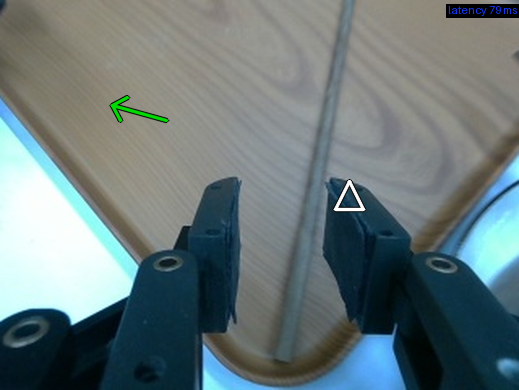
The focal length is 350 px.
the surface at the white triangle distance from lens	9.3 cm
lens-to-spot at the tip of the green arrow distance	18.4 cm
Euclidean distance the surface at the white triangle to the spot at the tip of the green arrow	14.4 cm
